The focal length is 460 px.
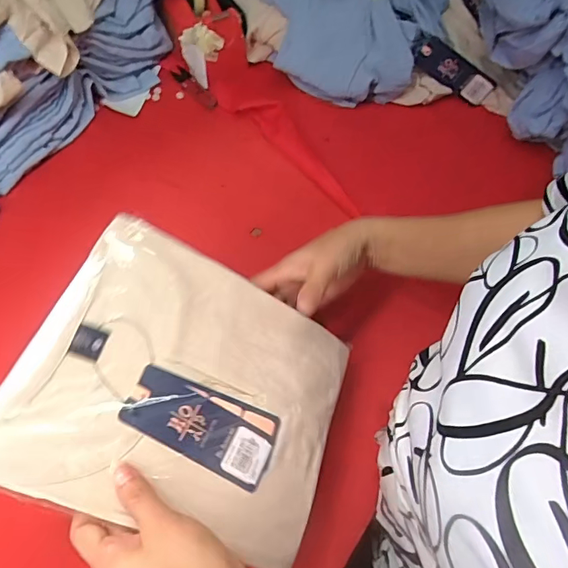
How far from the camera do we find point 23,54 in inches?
20.48

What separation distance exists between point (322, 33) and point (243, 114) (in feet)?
0.48

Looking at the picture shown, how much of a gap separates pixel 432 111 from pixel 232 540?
1.983 ft

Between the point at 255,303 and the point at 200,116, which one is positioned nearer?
the point at 255,303

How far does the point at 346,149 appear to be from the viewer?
644mm

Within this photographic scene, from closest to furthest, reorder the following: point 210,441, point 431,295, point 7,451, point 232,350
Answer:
point 7,451 < point 210,441 < point 232,350 < point 431,295

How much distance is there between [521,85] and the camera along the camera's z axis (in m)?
0.66

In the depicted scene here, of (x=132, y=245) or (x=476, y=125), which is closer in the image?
(x=132, y=245)

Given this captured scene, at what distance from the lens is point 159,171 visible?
589 millimetres

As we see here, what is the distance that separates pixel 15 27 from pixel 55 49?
42mm

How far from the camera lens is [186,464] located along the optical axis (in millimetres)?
341

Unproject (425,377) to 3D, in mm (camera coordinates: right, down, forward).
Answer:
(112, 74, 364)

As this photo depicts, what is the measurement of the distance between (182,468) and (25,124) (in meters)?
0.49

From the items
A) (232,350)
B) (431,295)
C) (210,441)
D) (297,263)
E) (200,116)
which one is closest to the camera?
(210,441)

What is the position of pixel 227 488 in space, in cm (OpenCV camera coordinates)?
(-4.3, 15.5, 34.9)

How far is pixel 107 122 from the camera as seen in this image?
2.064 ft

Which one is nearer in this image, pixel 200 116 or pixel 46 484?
pixel 46 484

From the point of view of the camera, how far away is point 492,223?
0.43m

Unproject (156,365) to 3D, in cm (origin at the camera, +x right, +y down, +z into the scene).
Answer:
(-9.8, 6.3, 35.7)

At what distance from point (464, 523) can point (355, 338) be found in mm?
311

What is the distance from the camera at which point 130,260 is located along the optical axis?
366mm

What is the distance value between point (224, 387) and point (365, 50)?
0.49 m

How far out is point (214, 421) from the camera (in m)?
0.36
